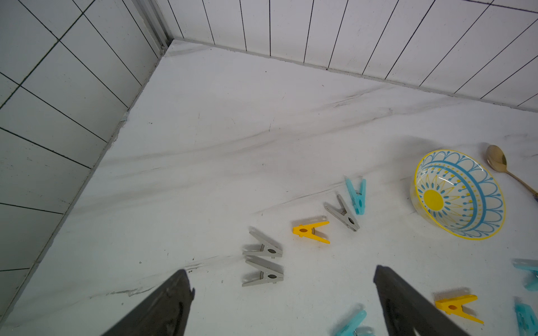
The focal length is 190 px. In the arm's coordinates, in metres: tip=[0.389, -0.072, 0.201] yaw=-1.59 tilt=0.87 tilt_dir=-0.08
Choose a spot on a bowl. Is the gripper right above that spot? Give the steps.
Bowl: at (456, 194)
Spot straight below the gripper: (268, 260)
Gap right in the image ≈ 0.297 m
Gap up in the image ≈ 0.090 m
Image right, in the arm's axes = (cos(yaw), sin(yaw)) = (cos(-1.59), sin(-1.59)) = (-0.019, -1.000)
Image up, in the arm's axes = (-sin(yaw), cos(yaw)) = (1.000, -0.019)
Move = gap right * image right + gap up * image up = 0.297 * (-0.019, -1.000) + 0.090 * (1.000, -0.019) = (0.084, -0.299) m
Goal = tip + move = (0.389, -0.072) + (0.084, -0.299) = (0.473, -0.371) m
Distance to move = sqrt(0.084^2 + (-0.299)^2) = 0.311 m
Lined up (within 0.02 m)? 0.311 >= 0.02, so no
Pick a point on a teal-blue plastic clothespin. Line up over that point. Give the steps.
Teal-blue plastic clothespin: at (357, 196)
Spot straight below the gripper: (268, 260)
Gap right in the image ≈ 0.140 m
Gap up in the image ≈ 0.087 m
Image right, in the arm's axes = (cos(yaw), sin(yaw)) = (cos(-1.59), sin(-1.59)) = (-0.019, -1.000)
Image up, in the arm's axes = (-sin(yaw), cos(yaw)) = (1.000, -0.019)
Move = gap right * image right + gap up * image up = 0.140 * (-0.019, -1.000) + 0.087 * (1.000, -0.019) = (0.084, -0.142) m
Goal = tip + move = (0.389, -0.072) + (0.084, -0.142) = (0.473, -0.214) m
Distance to move = sqrt(0.084^2 + (-0.142)^2) = 0.165 m
Lined up to begin with (within 0.02 m)? 0.165 >= 0.02, so no
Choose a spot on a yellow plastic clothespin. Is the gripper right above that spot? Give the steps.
Yellow plastic clothespin: at (449, 305)
Spot straight below the gripper: (268, 260)
Gap right in the image ≈ 0.242 m
Gap up in the image ≈ -0.052 m
Image right, in the arm's axes = (cos(yaw), sin(yaw)) = (cos(-1.59), sin(-1.59)) = (-0.019, -1.000)
Image up, in the arm's axes = (-sin(yaw), cos(yaw)) = (1.000, -0.019)
Move = gap right * image right + gap up * image up = 0.242 * (-0.019, -1.000) + (-0.052) * (1.000, -0.019) = (-0.057, -0.241) m
Goal = tip + move = (0.389, -0.072) + (-0.057, -0.241) = (0.332, -0.313) m
Distance to move = sqrt((-0.057)^2 + (-0.241)^2) = 0.248 m
Lined up (within 0.02 m)? 0.248 >= 0.02, so no
